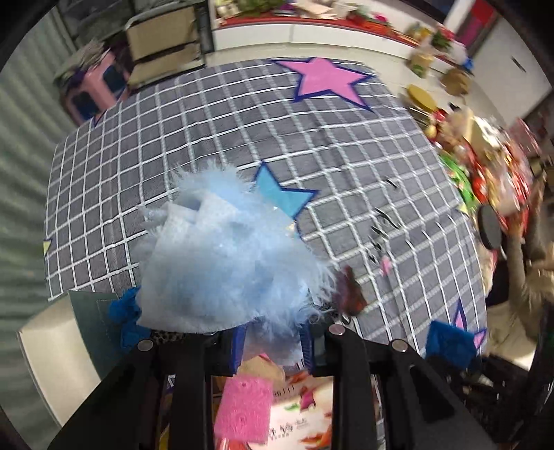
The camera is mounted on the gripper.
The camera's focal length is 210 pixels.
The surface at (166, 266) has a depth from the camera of 2.8 inches.
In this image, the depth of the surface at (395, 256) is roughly 10.4 inches.
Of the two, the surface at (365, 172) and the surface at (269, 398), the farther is the surface at (365, 172).
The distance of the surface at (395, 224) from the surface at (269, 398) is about 11.0 inches.
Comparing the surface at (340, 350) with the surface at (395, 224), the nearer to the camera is the surface at (340, 350).
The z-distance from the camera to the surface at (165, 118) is 11.7 inches.
